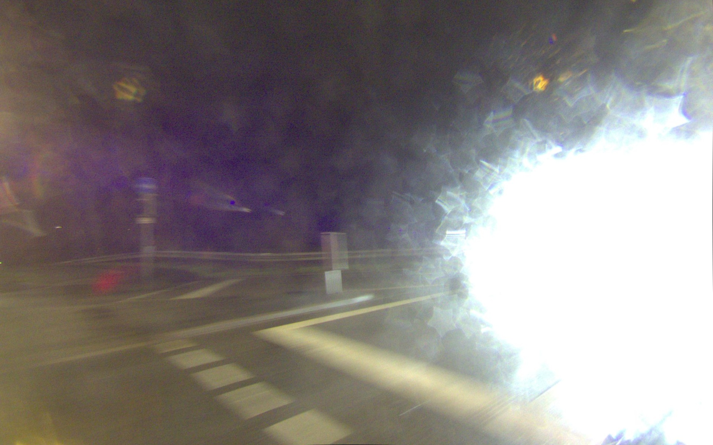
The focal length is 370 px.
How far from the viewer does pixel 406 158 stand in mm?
37690

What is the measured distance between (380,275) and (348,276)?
104cm

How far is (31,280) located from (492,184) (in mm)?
30866

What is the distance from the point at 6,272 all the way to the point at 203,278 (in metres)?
12.8

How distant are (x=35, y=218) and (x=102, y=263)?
2057cm

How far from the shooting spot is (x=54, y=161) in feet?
79.2

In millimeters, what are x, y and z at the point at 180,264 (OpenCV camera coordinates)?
(-8021, 2108, 17292)

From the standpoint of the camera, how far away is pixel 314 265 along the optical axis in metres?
20.4

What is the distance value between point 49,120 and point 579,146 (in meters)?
88.9

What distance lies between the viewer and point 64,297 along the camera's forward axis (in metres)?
9.17

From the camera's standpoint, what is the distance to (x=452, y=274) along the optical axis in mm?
11153

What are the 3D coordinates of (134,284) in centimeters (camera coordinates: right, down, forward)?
(-735, 215, 1248)

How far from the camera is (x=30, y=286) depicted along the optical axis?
1329cm

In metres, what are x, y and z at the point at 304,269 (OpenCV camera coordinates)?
(-1.79, 1.87, 13.96)

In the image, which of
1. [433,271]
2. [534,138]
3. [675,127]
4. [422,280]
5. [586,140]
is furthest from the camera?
[586,140]

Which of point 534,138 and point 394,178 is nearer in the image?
point 534,138

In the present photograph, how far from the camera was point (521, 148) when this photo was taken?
31.6 metres

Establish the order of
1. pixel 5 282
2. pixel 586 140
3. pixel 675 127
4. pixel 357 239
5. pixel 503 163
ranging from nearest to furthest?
1. pixel 5 282
2. pixel 357 239
3. pixel 503 163
4. pixel 675 127
5. pixel 586 140

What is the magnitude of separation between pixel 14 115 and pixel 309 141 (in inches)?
756

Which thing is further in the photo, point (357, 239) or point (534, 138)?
point (534, 138)

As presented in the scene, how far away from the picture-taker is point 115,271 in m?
16.5

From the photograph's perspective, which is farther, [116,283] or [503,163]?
[503,163]

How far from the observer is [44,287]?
1256 centimetres
